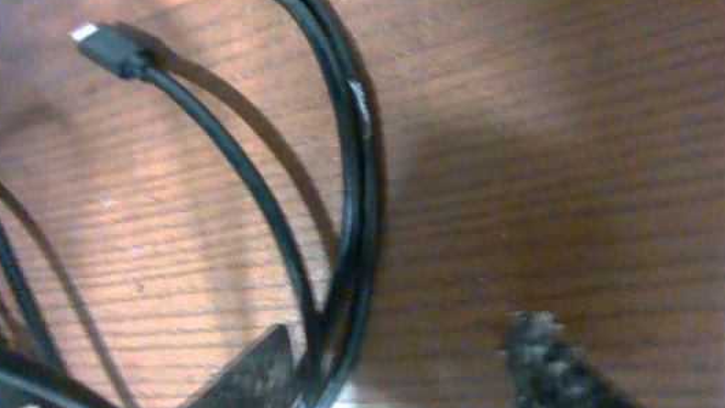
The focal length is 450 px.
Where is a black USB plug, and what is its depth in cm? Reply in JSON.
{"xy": [108, 47], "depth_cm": 12.5}
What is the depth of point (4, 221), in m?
0.15
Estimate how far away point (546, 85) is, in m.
0.10
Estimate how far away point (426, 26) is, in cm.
10.3
